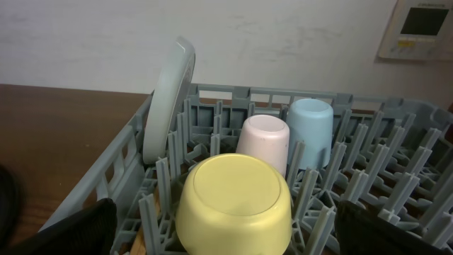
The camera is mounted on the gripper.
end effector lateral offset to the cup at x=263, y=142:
1.8 inches to the right
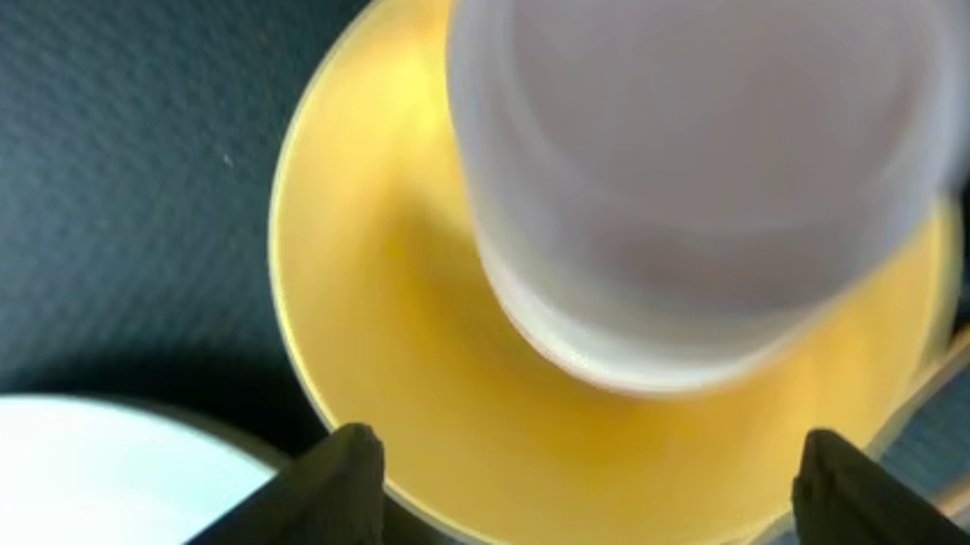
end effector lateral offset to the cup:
0.9 inches to the right
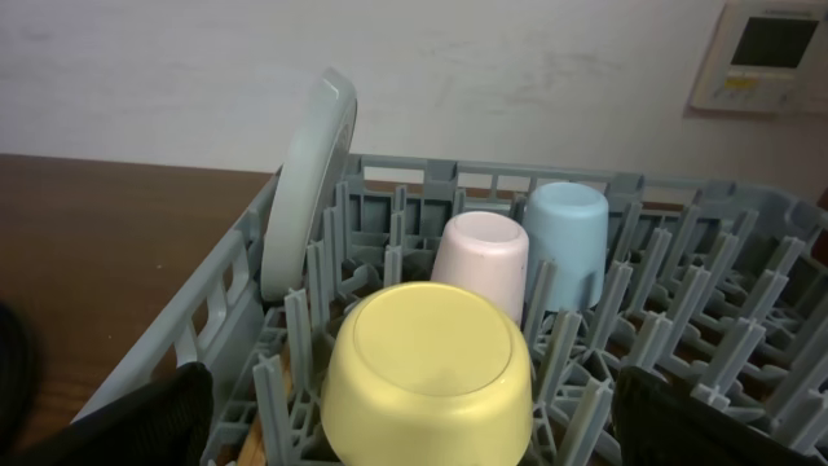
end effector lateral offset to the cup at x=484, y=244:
1.8 inches to the right
